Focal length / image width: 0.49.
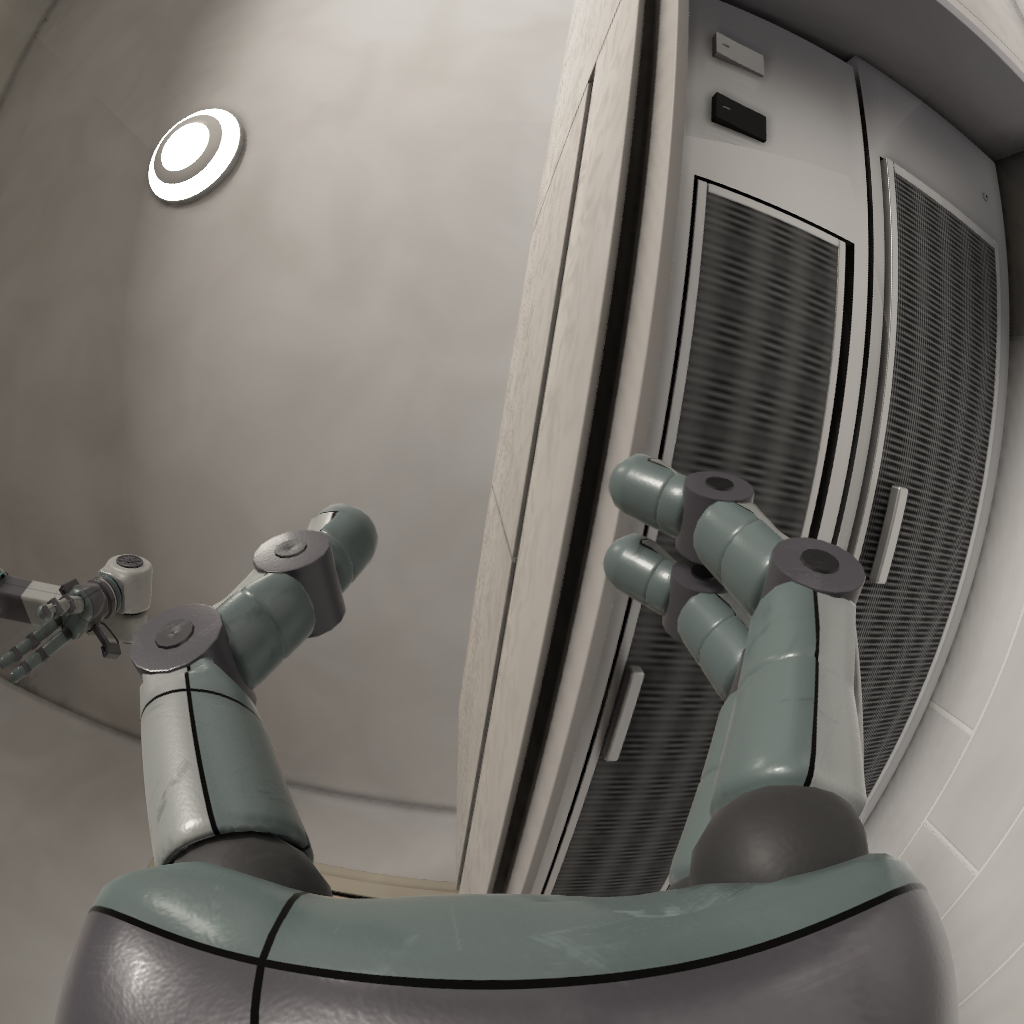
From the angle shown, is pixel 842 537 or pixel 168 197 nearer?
pixel 842 537

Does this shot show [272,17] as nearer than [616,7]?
No

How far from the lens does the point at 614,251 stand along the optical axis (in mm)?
207

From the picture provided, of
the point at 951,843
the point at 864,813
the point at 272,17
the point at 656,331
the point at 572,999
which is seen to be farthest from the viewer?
the point at 272,17

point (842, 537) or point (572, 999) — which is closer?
point (572, 999)

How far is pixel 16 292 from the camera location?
1086 millimetres

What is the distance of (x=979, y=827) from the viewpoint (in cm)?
19.3

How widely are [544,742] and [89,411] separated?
1793 millimetres

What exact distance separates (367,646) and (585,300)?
1399 millimetres

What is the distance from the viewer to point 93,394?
1.215 m

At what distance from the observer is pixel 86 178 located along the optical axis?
3.406 feet

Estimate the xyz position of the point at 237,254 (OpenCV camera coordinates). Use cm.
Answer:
(-81.7, -76.6, 118.7)

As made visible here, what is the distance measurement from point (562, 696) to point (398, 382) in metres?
1.207

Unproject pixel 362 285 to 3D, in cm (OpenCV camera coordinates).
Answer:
(-41.6, -63.1, 124.5)

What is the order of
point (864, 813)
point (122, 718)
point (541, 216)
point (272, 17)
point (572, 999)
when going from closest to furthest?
point (572, 999) < point (864, 813) < point (541, 216) < point (272, 17) < point (122, 718)

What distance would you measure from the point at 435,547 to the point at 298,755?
37.23 inches

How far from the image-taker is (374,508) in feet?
4.497

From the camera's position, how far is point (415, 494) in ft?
4.503

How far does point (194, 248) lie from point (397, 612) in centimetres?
131.0

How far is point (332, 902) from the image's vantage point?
1.26 inches

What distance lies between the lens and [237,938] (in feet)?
0.077

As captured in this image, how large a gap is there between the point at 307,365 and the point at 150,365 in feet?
1.839

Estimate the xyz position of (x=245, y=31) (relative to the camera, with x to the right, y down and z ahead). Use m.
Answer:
(-0.952, -1.716, 0.987)
